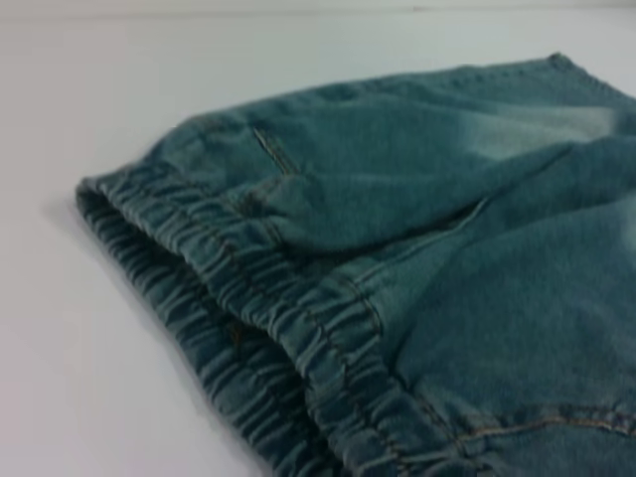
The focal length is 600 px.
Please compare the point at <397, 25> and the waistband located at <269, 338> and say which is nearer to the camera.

The waistband located at <269, 338>.

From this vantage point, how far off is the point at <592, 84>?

Approximately 57.0cm.

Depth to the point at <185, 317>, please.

Approximately 24.9cm.

